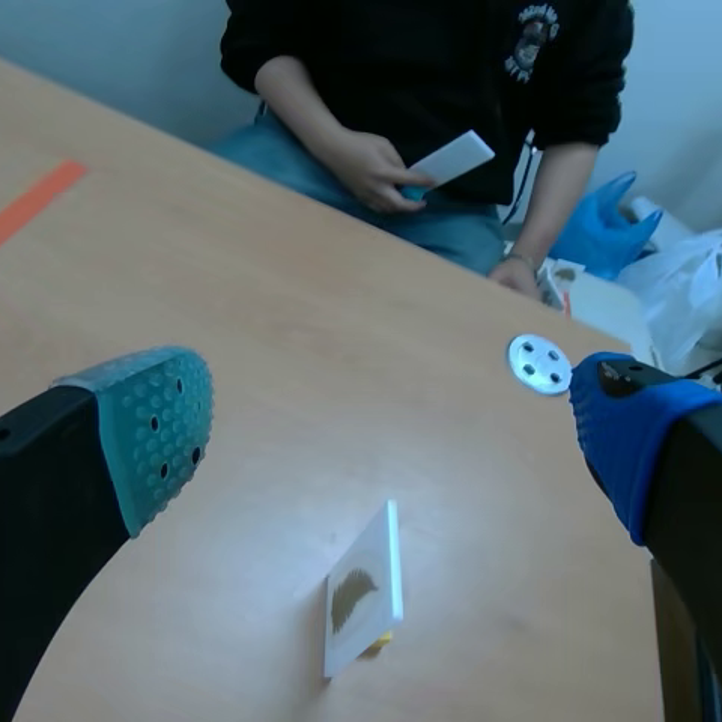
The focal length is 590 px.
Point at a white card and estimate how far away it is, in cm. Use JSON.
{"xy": [465, 151], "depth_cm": 79.0}
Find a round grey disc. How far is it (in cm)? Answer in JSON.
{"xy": [539, 364], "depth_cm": 59.7}
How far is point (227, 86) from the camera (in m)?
1.039
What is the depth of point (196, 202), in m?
0.546
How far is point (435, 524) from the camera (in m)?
0.445
